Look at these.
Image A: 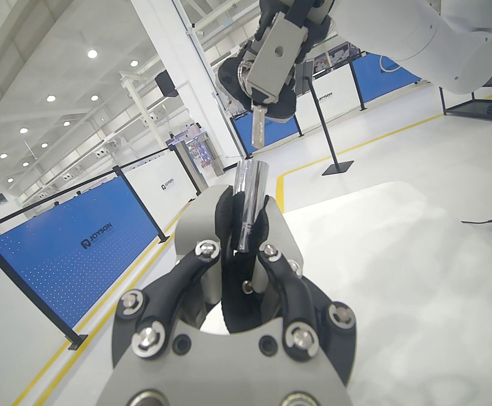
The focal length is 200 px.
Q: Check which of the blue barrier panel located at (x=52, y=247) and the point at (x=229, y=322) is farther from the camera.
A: The blue barrier panel located at (x=52, y=247) is the more distant one.
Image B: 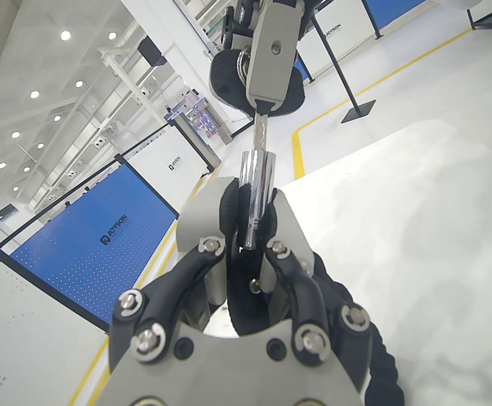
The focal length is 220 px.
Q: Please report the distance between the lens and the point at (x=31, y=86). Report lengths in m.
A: About 4.19 m.
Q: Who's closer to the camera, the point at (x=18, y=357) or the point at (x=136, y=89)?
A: The closer one is the point at (x=18, y=357).
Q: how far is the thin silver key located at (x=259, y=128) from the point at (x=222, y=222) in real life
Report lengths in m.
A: Roughly 0.06 m in a straight line.
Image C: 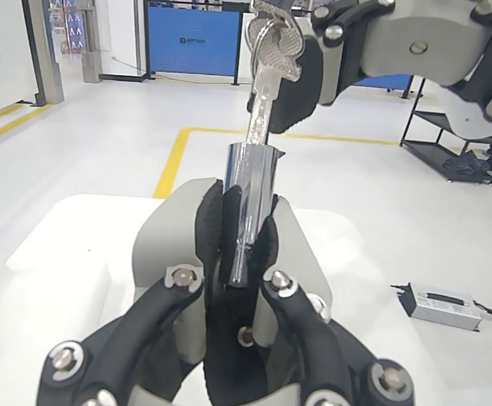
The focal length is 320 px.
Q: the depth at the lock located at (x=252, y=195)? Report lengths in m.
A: I'd say 0.11 m.
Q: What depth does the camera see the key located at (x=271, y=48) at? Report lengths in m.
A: Around 0.13 m.
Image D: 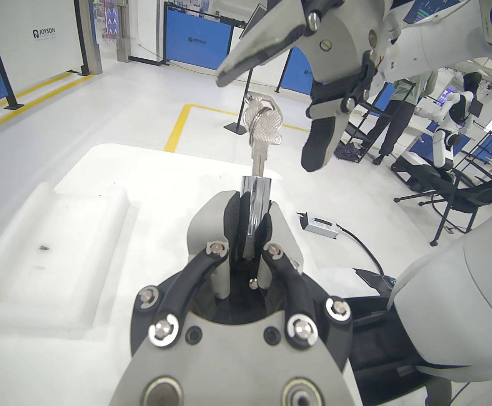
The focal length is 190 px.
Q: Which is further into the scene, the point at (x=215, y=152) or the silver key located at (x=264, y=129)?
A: Farther: the point at (x=215, y=152)
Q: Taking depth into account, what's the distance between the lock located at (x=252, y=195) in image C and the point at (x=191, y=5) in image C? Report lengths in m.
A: Somewhere around 5.51 m.
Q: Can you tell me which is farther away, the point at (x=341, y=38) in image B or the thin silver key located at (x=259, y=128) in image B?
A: The point at (x=341, y=38) in image B is further.
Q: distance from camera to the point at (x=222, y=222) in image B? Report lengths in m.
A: Its depth is about 0.09 m.
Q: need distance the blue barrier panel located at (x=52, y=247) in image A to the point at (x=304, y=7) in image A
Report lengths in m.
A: About 2.30 m.
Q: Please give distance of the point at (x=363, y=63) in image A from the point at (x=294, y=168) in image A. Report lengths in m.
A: Looks like 3.33 m.
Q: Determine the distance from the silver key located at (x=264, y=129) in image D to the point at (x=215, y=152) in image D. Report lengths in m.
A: About 1.87 m, straight-line.
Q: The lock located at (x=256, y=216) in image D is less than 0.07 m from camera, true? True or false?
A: False.
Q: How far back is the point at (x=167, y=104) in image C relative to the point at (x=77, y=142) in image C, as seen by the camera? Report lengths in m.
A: 1.30 m behind.
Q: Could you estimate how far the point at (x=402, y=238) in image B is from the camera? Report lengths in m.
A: Depth: 0.34 m.
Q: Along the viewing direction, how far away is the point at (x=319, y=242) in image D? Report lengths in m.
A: Somewhere near 1.34 m.
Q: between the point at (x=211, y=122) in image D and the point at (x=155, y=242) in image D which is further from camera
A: That would be the point at (x=211, y=122) in image D.
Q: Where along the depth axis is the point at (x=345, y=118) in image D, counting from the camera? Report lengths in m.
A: I'd estimate 0.14 m.
